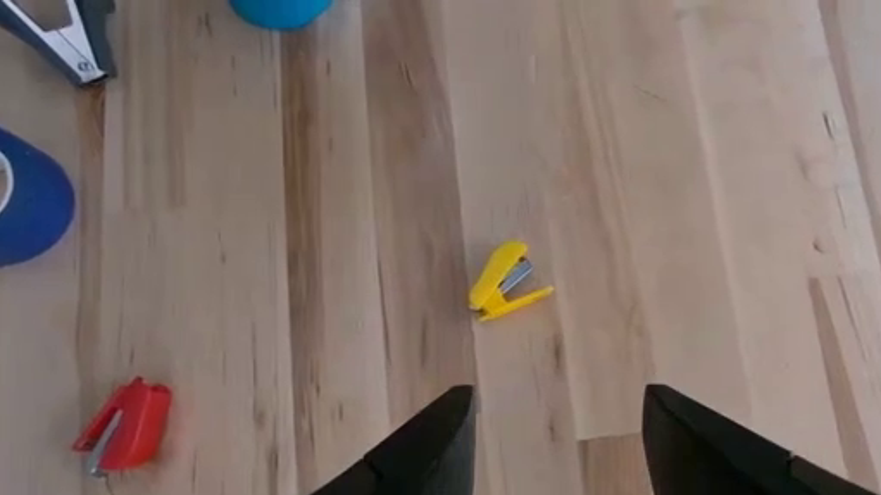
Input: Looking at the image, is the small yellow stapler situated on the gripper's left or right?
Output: left
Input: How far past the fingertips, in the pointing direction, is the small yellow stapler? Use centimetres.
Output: approximately 16.3 centimeters
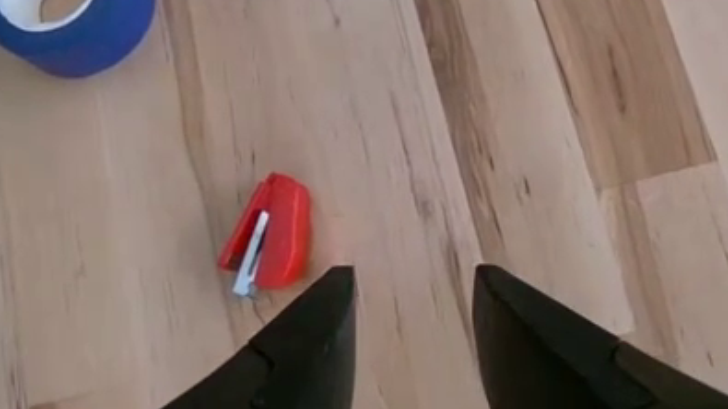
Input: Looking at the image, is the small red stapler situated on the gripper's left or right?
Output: left
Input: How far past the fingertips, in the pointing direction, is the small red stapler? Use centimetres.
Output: approximately 8.8 centimeters
